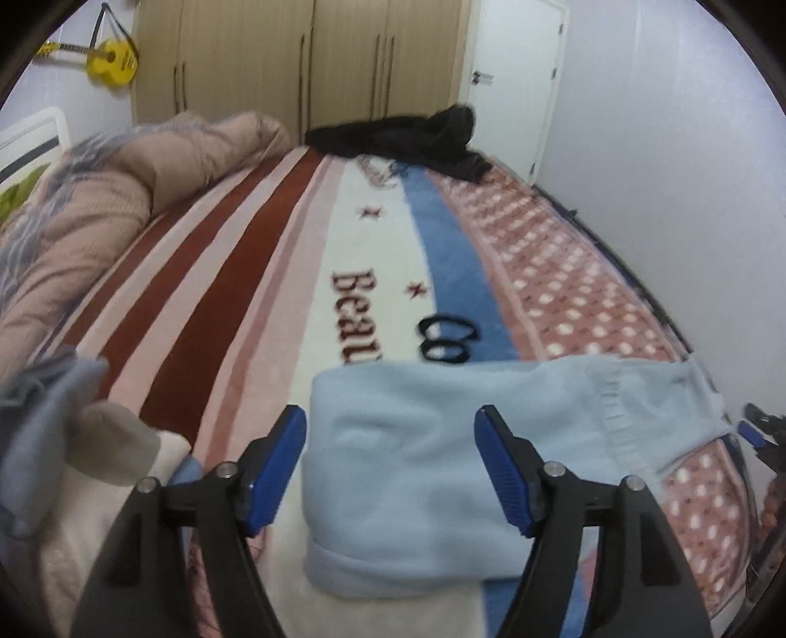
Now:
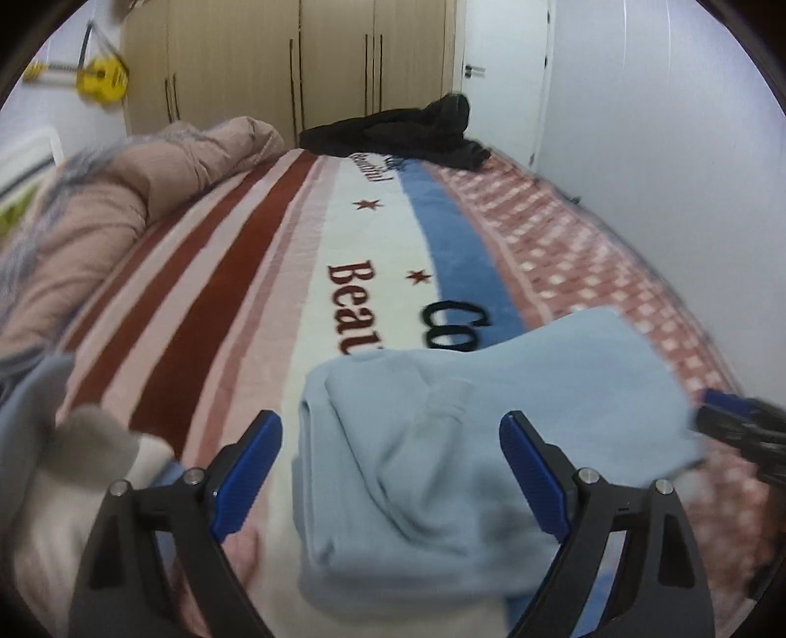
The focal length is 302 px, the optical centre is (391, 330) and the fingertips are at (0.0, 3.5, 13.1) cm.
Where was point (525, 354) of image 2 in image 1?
[510, 371]
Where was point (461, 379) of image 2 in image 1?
[454, 390]
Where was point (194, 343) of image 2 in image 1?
[202, 341]
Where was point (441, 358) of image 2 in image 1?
[435, 370]
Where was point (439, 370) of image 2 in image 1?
[434, 381]
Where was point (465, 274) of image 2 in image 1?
[460, 289]
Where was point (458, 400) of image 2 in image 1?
[451, 410]
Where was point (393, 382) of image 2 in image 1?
[393, 390]
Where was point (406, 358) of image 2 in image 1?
[404, 368]
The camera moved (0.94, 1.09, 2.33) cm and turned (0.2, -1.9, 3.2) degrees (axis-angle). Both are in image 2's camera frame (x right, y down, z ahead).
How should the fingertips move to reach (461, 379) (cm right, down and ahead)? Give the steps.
Match in image 1: (454, 390)
Lens distortion: small
Without the rotation = (454, 390) rotated by (-0.2, 1.9, -3.2) degrees = (468, 388)
Shift in y = 388 - 379 = 9 px, too small to triangulate
Depth ≈ 18.0 cm
Right of the camera ≈ 4.3 cm
Down from the camera ≈ 3.0 cm
From the fingertips = (right, down, depth) - fingertips = (4.3, 3.0, 18.0) - (0.0, 3.5, 13.1) = (4.3, -0.5, 4.9) cm
Between the fingers? no
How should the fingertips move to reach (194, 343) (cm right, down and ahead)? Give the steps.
Match in image 1: (202, 341)
Lens distortion: too large to triangulate
Depth ≈ 25.8 cm
Right of the camera ≈ -19.8 cm
Down from the camera ≈ 1.3 cm
From the fingertips = (right, down, depth) - fingertips = (-19.8, 1.3, 25.8) - (0.0, 3.5, 13.1) = (-19.8, -2.2, 12.7) cm
Between the fingers? no
